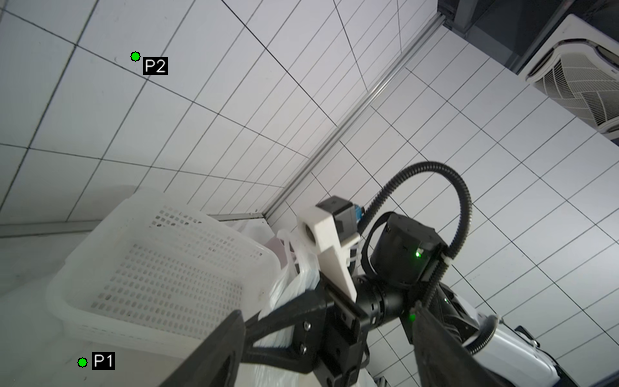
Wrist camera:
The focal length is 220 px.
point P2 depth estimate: 12.2 in.
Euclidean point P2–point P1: 15.8 in.
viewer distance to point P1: 11.6 in.
